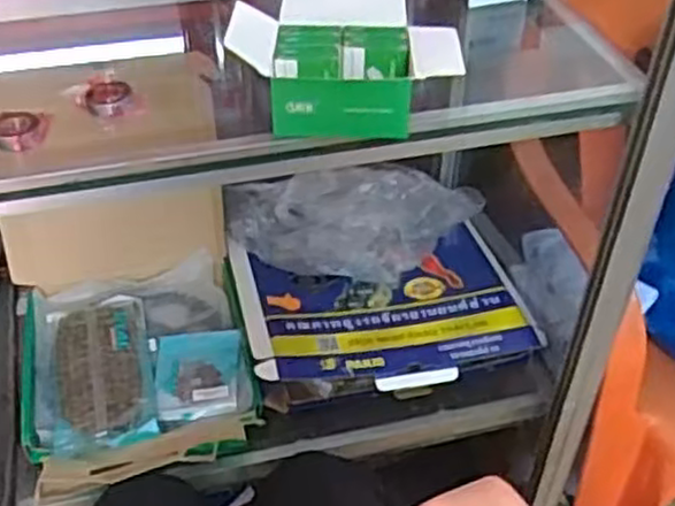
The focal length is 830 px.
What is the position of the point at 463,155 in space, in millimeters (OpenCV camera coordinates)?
(157, -121, 1027)

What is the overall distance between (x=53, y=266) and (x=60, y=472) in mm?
266

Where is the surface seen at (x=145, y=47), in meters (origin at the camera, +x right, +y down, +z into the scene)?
(-0.205, -0.219, 0.871)

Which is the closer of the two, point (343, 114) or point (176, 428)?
point (343, 114)

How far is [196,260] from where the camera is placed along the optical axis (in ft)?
3.126

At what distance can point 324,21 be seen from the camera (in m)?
0.598

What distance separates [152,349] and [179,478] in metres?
0.184

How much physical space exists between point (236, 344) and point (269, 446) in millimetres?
132

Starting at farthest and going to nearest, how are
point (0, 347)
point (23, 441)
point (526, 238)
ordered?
1. point (526, 238)
2. point (0, 347)
3. point (23, 441)

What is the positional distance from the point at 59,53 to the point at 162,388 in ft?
1.178

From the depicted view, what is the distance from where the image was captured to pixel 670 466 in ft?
2.829

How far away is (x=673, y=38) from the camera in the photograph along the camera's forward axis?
54.8 cm

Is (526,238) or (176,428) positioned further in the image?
(526,238)

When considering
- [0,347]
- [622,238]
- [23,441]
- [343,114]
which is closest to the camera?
[343,114]

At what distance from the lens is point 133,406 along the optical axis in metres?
0.808

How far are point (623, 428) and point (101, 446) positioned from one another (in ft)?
1.678

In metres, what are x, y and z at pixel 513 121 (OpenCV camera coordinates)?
(0.140, -0.105, 0.659)

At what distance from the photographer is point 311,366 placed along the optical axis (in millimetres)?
801

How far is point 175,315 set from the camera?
3.015 feet

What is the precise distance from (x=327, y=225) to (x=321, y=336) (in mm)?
134

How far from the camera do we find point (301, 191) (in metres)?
0.923

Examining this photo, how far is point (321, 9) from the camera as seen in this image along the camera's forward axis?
606mm

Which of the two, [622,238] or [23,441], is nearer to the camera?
[622,238]
